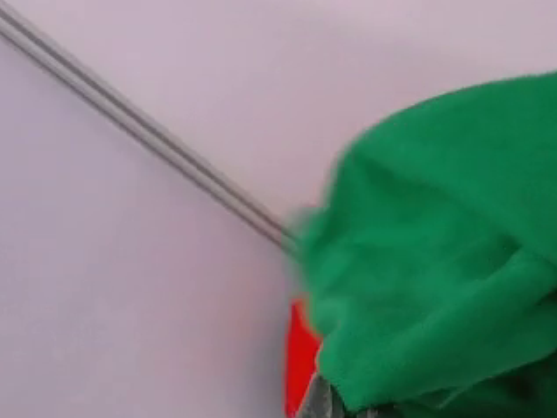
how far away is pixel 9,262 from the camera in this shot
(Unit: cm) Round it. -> 87 cm.
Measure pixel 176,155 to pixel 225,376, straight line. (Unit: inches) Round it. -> 13 in.
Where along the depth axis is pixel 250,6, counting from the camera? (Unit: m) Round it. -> 0.74 m.
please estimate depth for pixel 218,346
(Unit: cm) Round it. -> 101 cm.
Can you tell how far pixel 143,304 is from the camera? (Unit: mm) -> 958 mm.
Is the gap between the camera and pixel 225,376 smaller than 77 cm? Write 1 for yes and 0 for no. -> 0
